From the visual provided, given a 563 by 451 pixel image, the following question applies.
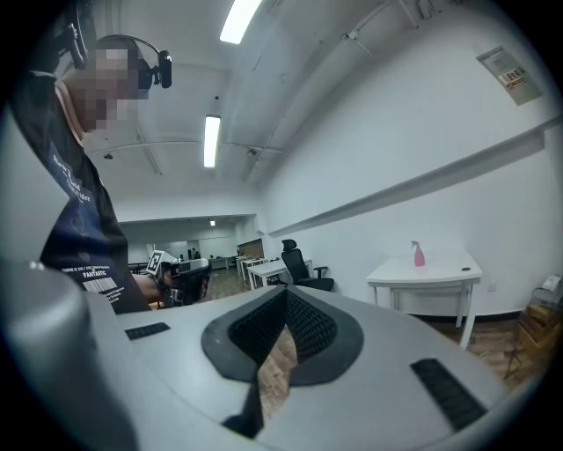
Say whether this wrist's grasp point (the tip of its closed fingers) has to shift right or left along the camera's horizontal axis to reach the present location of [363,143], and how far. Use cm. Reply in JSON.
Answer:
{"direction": "right", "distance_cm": 89.6}

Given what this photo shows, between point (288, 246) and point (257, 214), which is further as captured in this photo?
point (257, 214)

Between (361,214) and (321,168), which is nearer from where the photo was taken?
(361,214)

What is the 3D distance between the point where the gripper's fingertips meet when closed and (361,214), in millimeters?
1743

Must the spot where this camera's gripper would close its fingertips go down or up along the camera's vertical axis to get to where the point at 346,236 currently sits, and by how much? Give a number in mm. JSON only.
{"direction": "down", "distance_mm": 155}

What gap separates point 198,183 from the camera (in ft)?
10.47

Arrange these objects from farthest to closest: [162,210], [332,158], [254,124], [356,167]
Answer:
[162,210]
[254,124]
[332,158]
[356,167]

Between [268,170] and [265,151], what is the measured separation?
0.81 m

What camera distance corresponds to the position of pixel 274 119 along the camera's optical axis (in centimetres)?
208.4

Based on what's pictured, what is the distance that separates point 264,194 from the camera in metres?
3.74

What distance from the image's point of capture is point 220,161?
2773 millimetres

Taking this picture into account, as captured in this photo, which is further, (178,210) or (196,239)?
(196,239)

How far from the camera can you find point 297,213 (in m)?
2.44

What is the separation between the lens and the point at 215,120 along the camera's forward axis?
4.630 feet

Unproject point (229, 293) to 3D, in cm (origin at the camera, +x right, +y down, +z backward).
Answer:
(-149.8, 191.3, -311.2)

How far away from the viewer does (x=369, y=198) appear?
1436 mm

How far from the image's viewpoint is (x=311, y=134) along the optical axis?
193.8 centimetres

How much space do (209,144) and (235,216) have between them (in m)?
2.23

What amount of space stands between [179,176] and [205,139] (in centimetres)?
207.1

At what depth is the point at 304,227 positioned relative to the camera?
254.3cm

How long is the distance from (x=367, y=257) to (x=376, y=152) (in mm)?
1232

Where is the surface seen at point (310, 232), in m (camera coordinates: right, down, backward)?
(0.467, 0.191, -2.401)

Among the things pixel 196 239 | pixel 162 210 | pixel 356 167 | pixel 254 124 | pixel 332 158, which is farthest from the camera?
pixel 196 239

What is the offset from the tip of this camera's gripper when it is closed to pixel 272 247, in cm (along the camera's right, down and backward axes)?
(-38.2, 71.5, -371.1)

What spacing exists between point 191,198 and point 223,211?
36.55 inches

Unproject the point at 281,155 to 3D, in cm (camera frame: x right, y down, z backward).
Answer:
(-10.2, -149.7, -281.1)

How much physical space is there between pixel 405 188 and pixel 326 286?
5.128 feet
